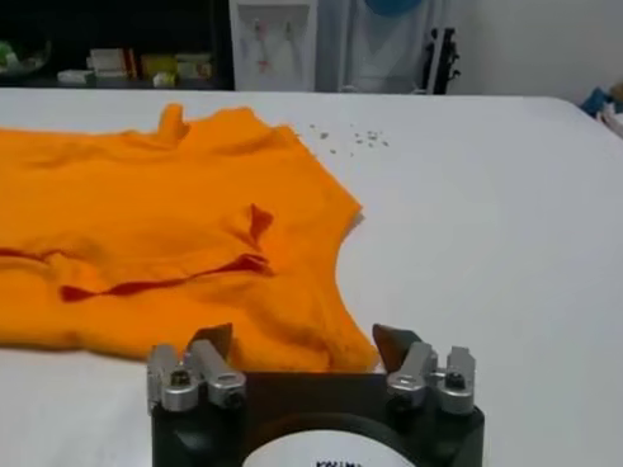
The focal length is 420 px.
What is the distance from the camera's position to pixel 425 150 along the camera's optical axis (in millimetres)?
455

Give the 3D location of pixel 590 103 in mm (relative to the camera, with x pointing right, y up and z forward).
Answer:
(1064, 498, 1680)

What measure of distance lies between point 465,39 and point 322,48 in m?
0.576

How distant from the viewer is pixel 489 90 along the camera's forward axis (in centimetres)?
185.9

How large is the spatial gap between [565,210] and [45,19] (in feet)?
6.955

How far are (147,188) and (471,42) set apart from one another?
69.20 inches

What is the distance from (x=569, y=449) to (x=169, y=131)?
0.429 m

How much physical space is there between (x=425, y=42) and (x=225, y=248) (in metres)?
1.690

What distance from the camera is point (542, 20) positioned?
1705 millimetres

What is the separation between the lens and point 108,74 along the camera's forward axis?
1735 mm

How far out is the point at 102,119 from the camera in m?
0.502

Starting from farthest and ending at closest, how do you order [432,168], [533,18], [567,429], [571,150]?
[533,18], [571,150], [432,168], [567,429]

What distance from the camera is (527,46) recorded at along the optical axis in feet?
5.765

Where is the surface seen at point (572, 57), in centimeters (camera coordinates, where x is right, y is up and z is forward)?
(105.5, 71.2, 177.6)

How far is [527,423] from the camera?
0.210 metres

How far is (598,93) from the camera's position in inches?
66.41

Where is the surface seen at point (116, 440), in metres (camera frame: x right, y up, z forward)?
(-0.091, -0.097, 0.188)

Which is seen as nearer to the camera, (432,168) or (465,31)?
(432,168)

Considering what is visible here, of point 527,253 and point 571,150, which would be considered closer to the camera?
point 527,253

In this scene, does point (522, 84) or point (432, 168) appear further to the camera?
point (522, 84)

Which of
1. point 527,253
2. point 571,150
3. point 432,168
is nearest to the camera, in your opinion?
point 527,253

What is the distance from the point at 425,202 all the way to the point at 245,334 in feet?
0.680

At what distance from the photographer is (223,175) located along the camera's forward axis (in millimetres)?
394
